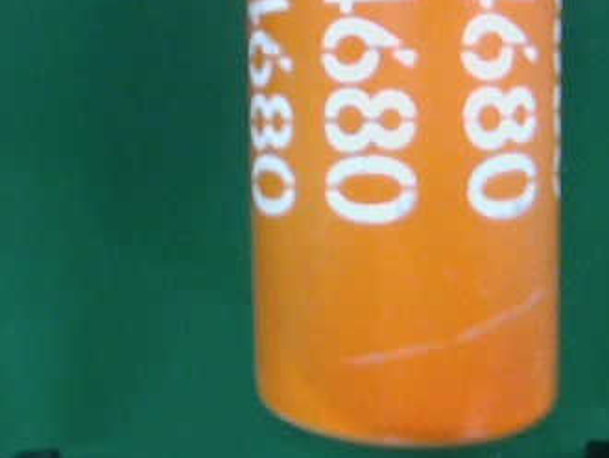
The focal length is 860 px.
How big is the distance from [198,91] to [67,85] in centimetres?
2.2

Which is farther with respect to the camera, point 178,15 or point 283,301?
point 178,15

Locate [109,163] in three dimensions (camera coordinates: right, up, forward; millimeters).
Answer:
(-34, 11, 147)

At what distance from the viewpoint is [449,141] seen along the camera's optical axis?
111mm

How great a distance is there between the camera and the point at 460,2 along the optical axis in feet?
0.356

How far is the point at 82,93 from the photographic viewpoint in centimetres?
14.4

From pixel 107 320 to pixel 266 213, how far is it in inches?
1.79

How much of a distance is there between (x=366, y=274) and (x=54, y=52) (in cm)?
6.8

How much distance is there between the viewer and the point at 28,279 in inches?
5.85

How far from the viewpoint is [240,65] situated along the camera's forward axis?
0.146 meters

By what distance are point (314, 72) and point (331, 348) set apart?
37 millimetres

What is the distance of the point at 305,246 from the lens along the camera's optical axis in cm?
11.7

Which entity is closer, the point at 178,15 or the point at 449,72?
the point at 449,72

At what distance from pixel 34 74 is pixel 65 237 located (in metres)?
0.029

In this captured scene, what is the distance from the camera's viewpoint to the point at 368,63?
109 millimetres

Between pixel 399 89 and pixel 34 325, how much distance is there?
80mm

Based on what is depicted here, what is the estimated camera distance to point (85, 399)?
0.153 meters

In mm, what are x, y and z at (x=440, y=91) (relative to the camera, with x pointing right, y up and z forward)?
(17, 18, 110)

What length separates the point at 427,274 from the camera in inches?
4.45

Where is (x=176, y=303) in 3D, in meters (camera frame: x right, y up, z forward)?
(-0.023, -0.013, 0.152)

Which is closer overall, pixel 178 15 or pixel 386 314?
pixel 386 314
